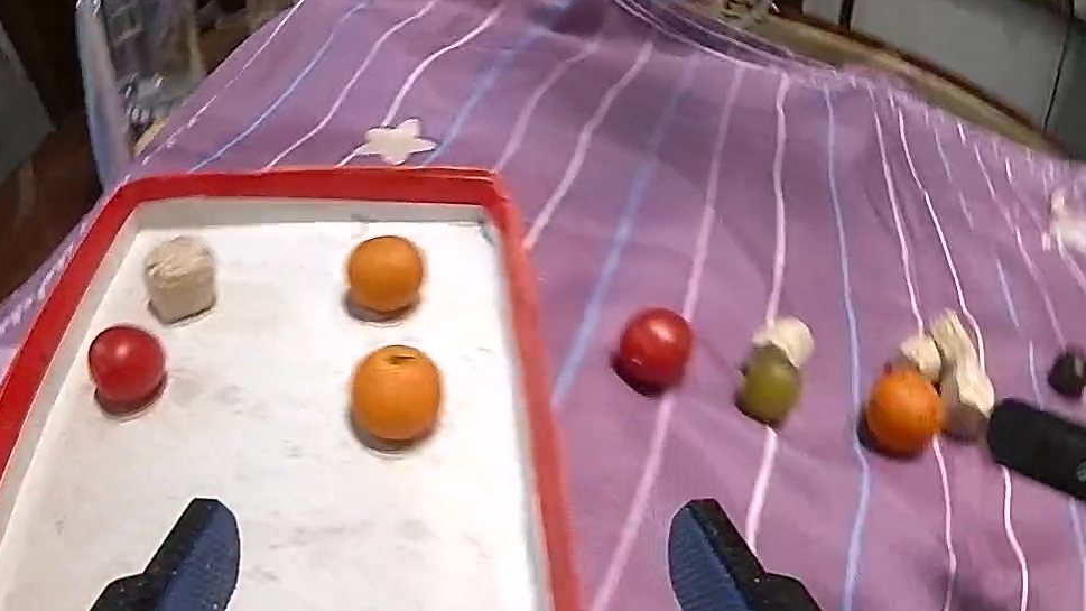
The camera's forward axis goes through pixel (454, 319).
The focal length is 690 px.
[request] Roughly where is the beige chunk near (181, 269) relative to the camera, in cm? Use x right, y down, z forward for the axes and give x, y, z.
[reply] -11.9, -2.4, 28.2
